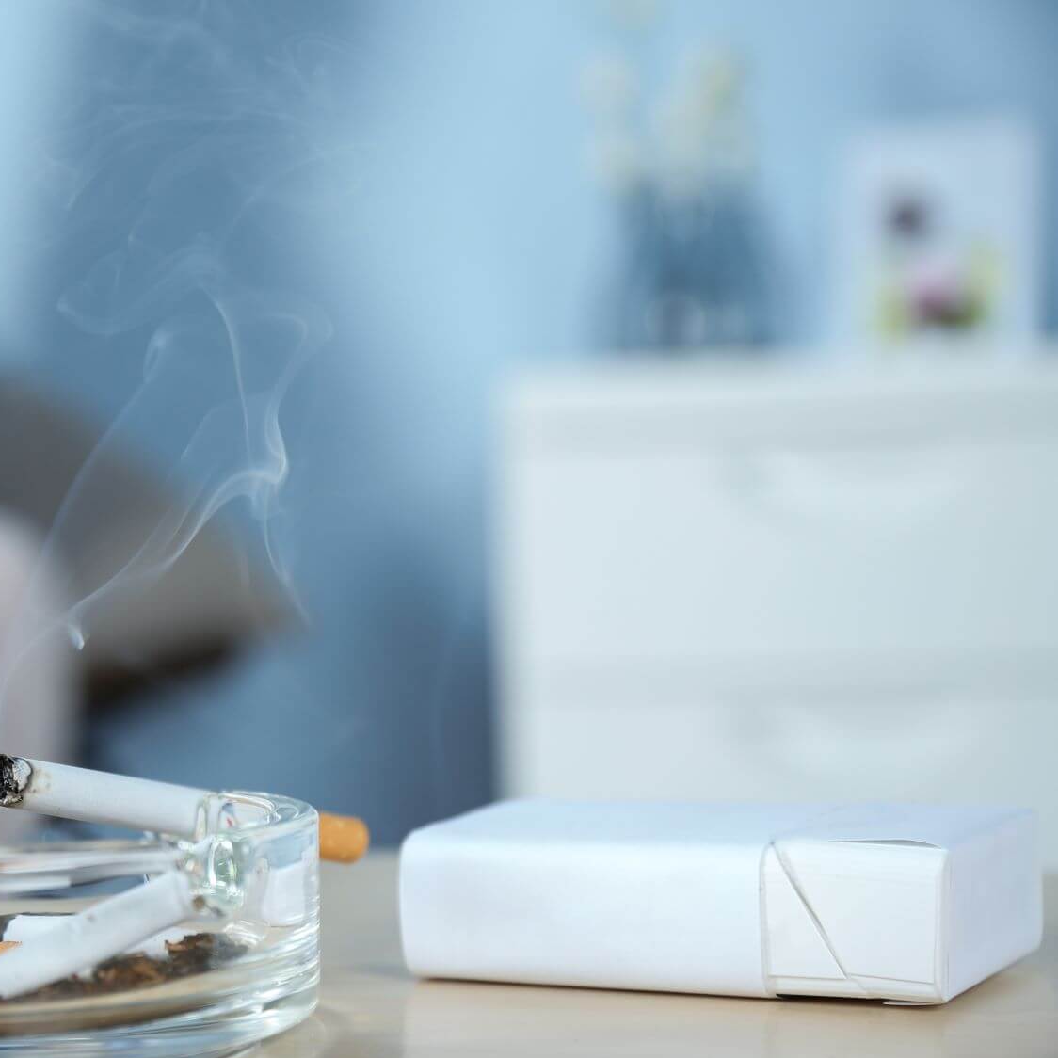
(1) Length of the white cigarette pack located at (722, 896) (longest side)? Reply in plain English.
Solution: Looks like 3.8 in.
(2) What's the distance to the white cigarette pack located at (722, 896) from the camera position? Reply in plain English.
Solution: 17.4 in from the camera.
